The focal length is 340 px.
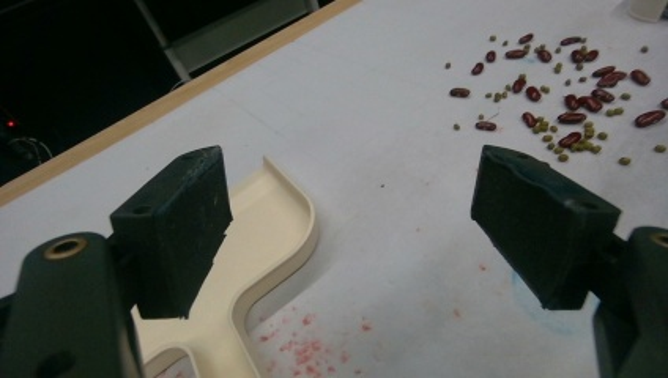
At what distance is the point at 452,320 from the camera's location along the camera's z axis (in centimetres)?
16.7

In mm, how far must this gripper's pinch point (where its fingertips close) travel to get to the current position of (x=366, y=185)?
134

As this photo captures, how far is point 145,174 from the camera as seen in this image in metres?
0.317

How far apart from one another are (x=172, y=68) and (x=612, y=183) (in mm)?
1715

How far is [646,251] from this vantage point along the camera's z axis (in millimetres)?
65

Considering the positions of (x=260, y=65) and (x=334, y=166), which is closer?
(x=334, y=166)

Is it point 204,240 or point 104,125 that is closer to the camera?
point 204,240

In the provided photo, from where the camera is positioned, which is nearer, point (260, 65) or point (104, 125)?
point (260, 65)

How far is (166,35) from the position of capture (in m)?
1.454

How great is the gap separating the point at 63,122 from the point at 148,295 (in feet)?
6.178

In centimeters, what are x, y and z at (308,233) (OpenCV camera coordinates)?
(-1.5, 2.6, 19.9)

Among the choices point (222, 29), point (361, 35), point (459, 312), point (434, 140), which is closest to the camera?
point (459, 312)

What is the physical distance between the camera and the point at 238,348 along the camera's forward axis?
0.179 meters

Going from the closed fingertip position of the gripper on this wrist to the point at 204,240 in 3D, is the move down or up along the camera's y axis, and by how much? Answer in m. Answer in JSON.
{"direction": "down", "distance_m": 0.018}

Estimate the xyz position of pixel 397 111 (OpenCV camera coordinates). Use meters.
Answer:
(0.054, -0.066, 0.289)

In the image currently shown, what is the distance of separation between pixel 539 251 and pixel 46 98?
1.899 m

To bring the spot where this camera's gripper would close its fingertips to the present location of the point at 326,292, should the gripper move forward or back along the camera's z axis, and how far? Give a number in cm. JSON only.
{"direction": "forward", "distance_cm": 8.5}

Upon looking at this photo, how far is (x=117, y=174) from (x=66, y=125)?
158.0 cm

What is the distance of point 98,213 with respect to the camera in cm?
29.3

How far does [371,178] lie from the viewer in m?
0.243

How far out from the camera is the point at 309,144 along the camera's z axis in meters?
0.288

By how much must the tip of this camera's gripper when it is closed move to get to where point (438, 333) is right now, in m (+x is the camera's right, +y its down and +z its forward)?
(0.046, 0.074, 0.057)

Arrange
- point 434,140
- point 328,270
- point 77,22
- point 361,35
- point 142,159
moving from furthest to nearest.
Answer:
point 77,22, point 361,35, point 142,159, point 434,140, point 328,270

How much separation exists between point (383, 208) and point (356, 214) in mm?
18

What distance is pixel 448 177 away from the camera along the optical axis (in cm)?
22.8

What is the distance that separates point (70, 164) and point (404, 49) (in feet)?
1.316

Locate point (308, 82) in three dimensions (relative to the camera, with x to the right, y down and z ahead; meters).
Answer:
(-0.028, -0.112, 0.360)
